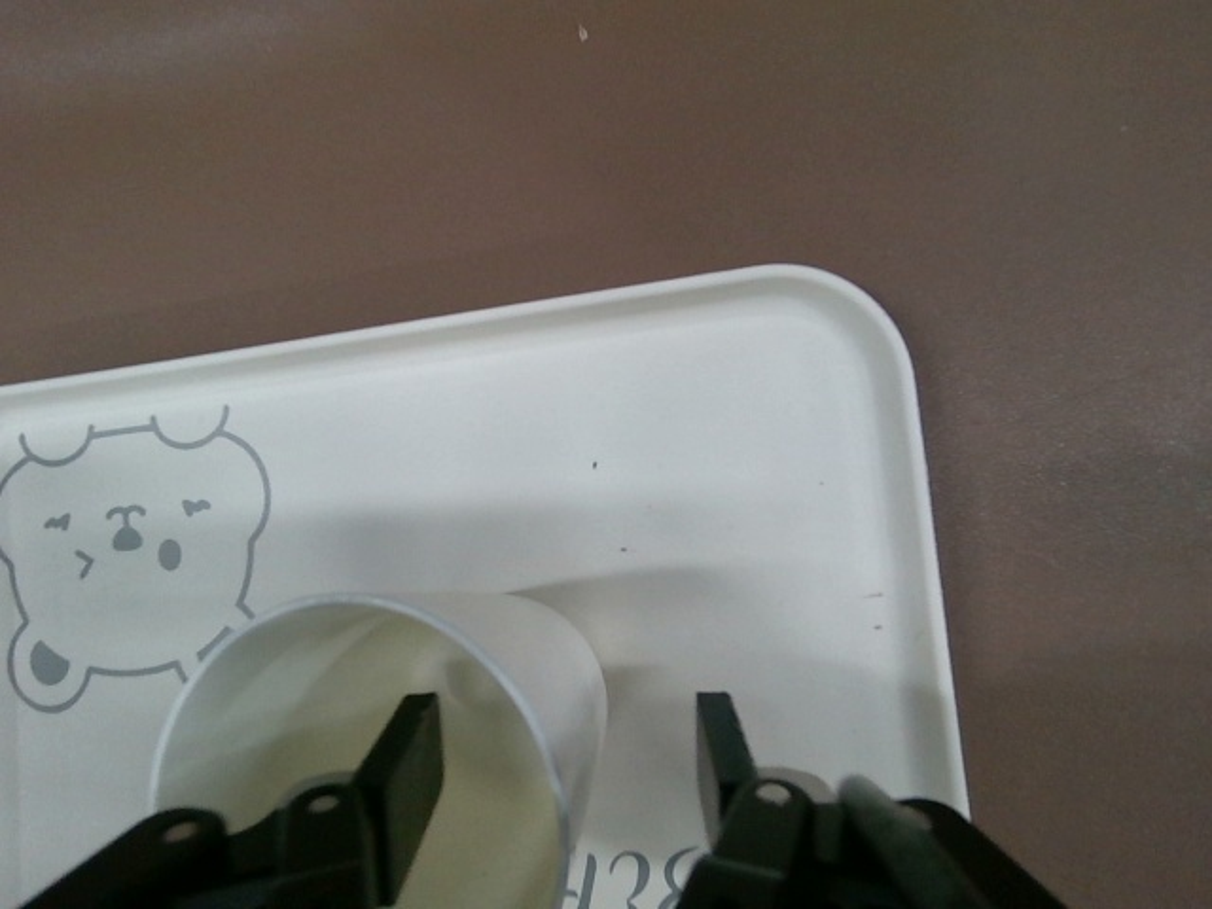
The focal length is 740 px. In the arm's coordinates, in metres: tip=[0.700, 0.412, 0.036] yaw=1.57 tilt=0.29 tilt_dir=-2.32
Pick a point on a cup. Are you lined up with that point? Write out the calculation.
Cup: at (285, 711)
Going straight down, the gripper lands at: (583, 703)
Error right in the picture ≈ -0.054 m
Error up in the picture ≈ 0.006 m
Picture right, in the arm's axes = (cos(yaw), sin(yaw)) = (cos(1.57), sin(1.57)) = (0.001, 1.000)
Picture up, in the arm's axes = (-sin(yaw), cos(yaw)) = (-1.000, 0.001)
Move = error right × picture right + error up × picture up = -0.054 × (0.001, 1.000) + 0.006 × (-1.000, 0.001) = (-0.006, -0.054) m
New position = tip + move = (0.700, 0.412) + (-0.006, -0.054) = (0.694, 0.358) m
Distance to move = √((-0.006)² + (-0.054)²) = 0.054 m
Lined up (within 0.02 m)? 0.054 ≥ 0.02, so no
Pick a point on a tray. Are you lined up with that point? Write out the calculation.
Tray: at (678, 463)
Going straight down, the gripper lands at: (583, 703)
Error right in the picture ≈ 0.023 m
Error up in the picture ≈ 0.060 m
Picture right, in the arm's axes = (cos(yaw), sin(yaw)) = (cos(1.57), sin(1.57)) = (0.001, 1.000)
Picture up, in the arm's axes = (-sin(yaw), cos(yaw)) = (-1.000, 0.001)
Move = error right × picture right + error up × picture up = 0.023 × (0.001, 1.000) + 0.060 × (-1.000, 0.001) = (-0.060, 0.023) m
New position = tip + move = (0.700, 0.412) + (-0.060, 0.023) = (0.640, 0.435) m
Distance to move = √((-0.060)² + 0.023²) = 0.064 m
Lined up (within 0.02 m)? 0.064 ≥ 0.02, so no
